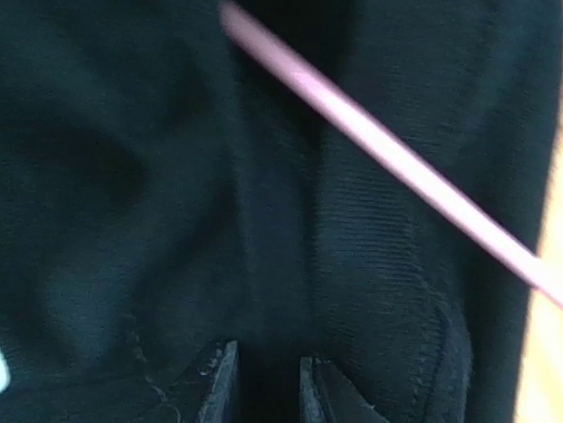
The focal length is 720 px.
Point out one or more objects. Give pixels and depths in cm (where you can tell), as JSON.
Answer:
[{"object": "shirt", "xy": [74, 184], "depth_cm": 12.6}, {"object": "pink hanger wire", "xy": [406, 175]}]

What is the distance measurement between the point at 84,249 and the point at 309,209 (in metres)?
0.040

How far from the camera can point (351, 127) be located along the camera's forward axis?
0.121 m

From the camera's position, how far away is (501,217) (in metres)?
0.133

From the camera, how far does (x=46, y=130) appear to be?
0.409 feet

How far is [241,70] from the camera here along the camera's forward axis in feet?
0.408

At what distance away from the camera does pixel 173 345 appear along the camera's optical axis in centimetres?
13.2

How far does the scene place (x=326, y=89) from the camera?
0.120m

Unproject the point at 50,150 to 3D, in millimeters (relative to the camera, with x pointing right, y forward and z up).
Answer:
(-40, 125, 10)

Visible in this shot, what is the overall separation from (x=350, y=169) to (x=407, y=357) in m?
0.035

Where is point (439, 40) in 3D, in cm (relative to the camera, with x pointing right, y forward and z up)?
(2.6, 12.1, 2.8)

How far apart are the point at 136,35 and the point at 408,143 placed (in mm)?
49

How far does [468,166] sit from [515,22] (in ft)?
0.081

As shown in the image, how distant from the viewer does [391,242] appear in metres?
0.127

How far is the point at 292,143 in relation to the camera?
0.128m
